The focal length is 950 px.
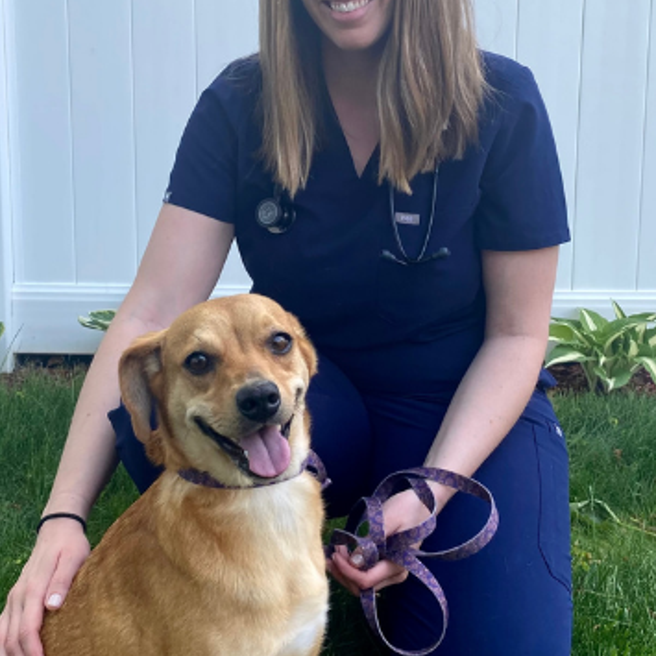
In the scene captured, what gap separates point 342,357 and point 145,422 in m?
0.84

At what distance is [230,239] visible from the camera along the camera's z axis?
2.56m

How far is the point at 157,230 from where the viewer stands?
245 cm

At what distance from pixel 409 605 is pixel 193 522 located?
30.4 inches

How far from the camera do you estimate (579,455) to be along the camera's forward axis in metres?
3.50

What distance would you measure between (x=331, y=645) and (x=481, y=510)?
0.53m

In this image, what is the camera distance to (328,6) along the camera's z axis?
2314 mm

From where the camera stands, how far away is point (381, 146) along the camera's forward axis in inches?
92.0

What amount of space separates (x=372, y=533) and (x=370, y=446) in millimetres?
501

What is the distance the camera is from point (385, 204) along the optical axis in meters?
2.38

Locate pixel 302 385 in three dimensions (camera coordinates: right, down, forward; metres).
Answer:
(-0.05, 0.11, 1.84)

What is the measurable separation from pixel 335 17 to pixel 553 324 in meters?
2.41

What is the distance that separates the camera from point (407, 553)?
2.05m

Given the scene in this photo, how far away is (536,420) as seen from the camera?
8.26 ft

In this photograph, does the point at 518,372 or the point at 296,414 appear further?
the point at 518,372

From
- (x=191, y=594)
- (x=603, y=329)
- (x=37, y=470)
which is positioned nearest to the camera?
(x=191, y=594)

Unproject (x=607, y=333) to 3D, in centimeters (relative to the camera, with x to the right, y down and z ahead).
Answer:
(124, 3, 427)

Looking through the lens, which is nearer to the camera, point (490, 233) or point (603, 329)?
point (490, 233)

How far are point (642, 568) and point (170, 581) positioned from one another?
153cm

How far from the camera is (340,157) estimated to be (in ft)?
7.89

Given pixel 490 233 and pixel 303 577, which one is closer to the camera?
pixel 303 577

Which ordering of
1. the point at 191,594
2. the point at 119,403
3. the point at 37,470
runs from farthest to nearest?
1. the point at 37,470
2. the point at 119,403
3. the point at 191,594

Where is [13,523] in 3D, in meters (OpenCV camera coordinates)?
(-0.99, 0.62, 2.96)
